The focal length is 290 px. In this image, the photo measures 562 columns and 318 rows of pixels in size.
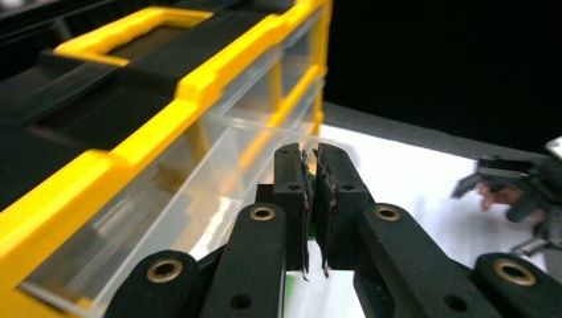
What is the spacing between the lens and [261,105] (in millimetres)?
280

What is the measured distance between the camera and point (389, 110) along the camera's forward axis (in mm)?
1466

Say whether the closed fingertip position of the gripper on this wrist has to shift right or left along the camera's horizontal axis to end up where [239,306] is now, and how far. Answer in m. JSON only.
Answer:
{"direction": "left", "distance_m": 0.018}

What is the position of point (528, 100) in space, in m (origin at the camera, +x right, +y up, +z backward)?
(1.024, 0.242, -1.172)

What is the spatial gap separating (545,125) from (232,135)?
5.086 ft

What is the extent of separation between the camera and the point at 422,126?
1451 mm

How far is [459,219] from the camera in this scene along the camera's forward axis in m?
0.46

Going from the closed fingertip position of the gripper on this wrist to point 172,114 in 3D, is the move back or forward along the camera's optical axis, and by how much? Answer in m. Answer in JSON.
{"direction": "forward", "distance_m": 0.051}

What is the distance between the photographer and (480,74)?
118.4 cm

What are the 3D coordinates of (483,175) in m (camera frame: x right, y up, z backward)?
(0.260, -0.021, -0.364)

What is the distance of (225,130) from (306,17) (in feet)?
0.61

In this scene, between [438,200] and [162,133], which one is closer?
[162,133]

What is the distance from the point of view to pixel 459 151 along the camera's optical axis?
1343mm

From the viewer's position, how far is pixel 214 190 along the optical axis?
179 millimetres

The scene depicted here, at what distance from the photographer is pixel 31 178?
0.12 metres

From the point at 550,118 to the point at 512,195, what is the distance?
44.47 inches

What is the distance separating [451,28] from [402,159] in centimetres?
87.9

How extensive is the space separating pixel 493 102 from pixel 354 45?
652mm

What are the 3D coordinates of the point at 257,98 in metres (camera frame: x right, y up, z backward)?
(-0.020, 0.056, -0.268)

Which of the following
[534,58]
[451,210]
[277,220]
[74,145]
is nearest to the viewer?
[277,220]

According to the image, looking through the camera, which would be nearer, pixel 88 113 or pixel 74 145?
pixel 74 145

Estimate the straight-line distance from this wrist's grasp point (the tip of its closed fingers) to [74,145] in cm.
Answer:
11.2

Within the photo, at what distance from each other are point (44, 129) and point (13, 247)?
0.08 m

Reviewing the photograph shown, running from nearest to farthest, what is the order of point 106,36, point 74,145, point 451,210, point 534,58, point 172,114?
1. point 74,145
2. point 172,114
3. point 106,36
4. point 451,210
5. point 534,58

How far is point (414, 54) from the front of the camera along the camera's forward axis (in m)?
1.24

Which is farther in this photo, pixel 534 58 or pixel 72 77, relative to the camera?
pixel 534 58

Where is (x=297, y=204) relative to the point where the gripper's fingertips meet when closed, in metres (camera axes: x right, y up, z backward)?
(-0.006, -0.006, 0.036)
